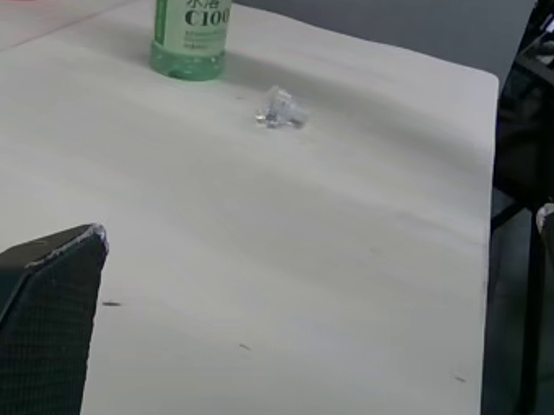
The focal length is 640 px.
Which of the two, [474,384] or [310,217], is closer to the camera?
[474,384]

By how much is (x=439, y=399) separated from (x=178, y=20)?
34.1 centimetres

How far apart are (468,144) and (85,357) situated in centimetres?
45.9

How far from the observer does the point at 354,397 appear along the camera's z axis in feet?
0.877

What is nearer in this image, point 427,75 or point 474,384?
point 474,384

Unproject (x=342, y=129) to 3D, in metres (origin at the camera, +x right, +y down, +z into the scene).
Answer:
(0.050, -0.060, 0.489)

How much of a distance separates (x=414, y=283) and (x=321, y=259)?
0.050 m

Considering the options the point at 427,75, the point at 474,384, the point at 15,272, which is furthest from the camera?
the point at 427,75

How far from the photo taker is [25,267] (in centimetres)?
7.5

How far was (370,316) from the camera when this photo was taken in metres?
0.313

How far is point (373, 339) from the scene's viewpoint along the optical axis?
0.985ft

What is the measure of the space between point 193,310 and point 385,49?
46.5cm

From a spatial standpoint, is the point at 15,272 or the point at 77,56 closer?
the point at 15,272

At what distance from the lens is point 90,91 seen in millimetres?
460

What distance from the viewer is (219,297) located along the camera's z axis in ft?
0.998

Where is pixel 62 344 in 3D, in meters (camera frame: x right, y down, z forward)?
(-0.027, 0.017, 0.081)

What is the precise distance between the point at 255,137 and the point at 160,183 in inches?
3.79

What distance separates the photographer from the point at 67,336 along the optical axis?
83mm

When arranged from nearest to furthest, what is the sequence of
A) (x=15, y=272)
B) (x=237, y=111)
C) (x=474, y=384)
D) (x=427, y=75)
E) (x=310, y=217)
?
(x=15, y=272) < (x=474, y=384) < (x=310, y=217) < (x=237, y=111) < (x=427, y=75)

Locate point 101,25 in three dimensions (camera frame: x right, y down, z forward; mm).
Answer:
(-161, -168, 577)

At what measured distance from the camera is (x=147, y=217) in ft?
1.141

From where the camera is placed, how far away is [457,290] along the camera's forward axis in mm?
342

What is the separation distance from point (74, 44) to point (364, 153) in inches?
10.25
